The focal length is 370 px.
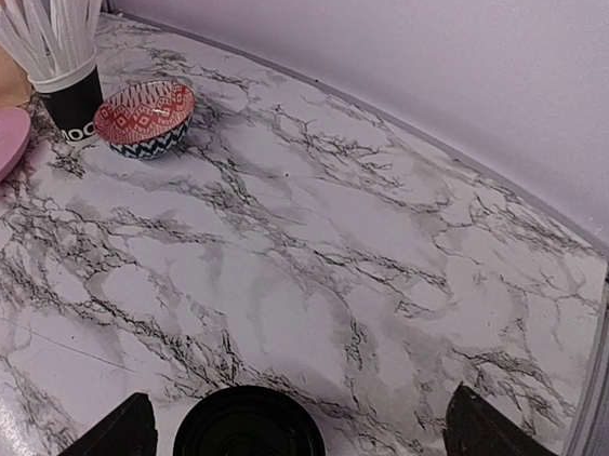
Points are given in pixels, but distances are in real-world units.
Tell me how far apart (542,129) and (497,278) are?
193 millimetres

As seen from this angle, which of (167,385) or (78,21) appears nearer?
(167,385)

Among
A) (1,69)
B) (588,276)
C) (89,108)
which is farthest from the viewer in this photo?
(1,69)

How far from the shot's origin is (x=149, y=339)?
0.273 meters

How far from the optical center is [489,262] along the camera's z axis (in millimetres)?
342

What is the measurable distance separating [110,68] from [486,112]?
0.577m

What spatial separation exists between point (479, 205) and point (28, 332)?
474 mm

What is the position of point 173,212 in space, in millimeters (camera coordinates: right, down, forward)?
(-129, -16, 353)

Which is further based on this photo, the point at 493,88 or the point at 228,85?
the point at 228,85

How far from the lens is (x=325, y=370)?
271mm

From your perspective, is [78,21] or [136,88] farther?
[136,88]

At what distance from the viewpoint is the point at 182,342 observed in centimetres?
27.6

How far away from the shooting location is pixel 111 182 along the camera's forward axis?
374mm

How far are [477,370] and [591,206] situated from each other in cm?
28.0

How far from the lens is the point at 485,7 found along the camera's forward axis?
32.5cm

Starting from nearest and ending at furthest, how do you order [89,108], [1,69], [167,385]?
[167,385] → [89,108] → [1,69]

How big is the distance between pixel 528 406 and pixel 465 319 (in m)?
0.099

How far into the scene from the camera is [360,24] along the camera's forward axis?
0.437 meters

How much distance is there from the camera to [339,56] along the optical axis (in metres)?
0.492

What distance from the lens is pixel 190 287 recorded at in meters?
0.305

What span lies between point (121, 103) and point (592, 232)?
24.23 inches

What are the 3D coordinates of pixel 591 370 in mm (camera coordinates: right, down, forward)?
(282, 139, 273)

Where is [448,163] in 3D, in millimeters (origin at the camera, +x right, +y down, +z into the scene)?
(174, -78, 426)
